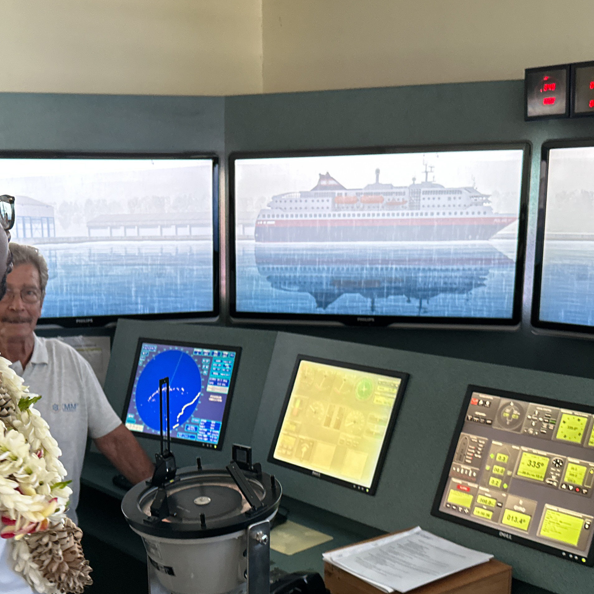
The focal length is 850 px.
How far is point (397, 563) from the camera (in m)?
1.832
